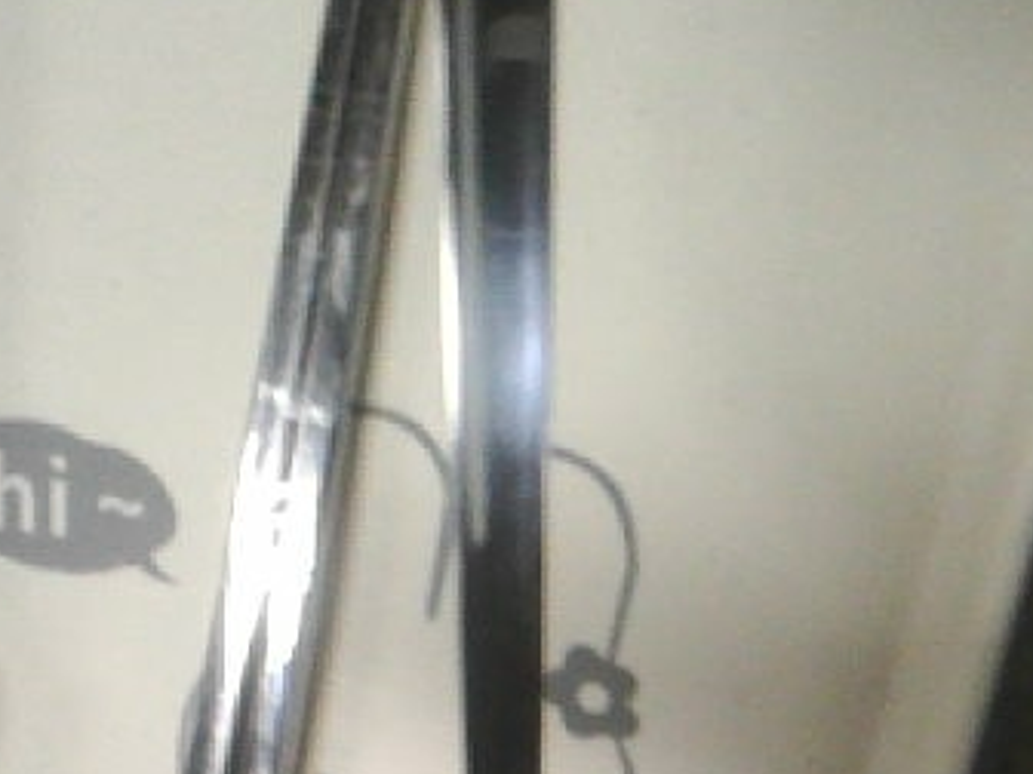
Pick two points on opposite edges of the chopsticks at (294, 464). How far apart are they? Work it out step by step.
Actual size ≈ 1.4 cm
Edge pixels: (242, 456), (351, 474)
Size in the image = √((351 - 242)² + (474 - 456)²) = 110 px
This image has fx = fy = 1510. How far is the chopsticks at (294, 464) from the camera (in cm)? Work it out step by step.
Depth = focal length × actual size / size in the image = 1510 × 1.4 / 110 = 19.2 cm
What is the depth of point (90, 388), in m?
0.190
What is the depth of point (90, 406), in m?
0.190
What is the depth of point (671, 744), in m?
0.181
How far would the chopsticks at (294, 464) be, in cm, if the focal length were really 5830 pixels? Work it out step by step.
Depth = focal length × actual size / size in the image = 5830 × 1.4 / 110 = 74.2 cm
